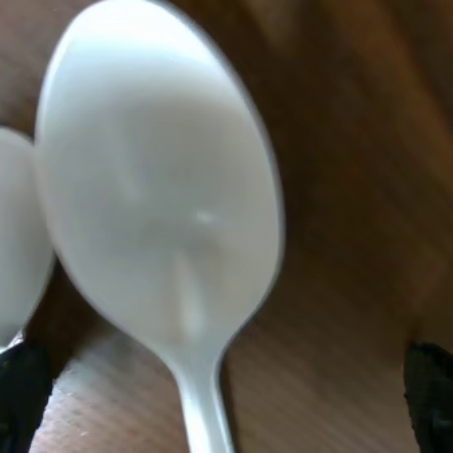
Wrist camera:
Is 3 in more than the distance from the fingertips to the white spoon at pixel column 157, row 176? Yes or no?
Yes

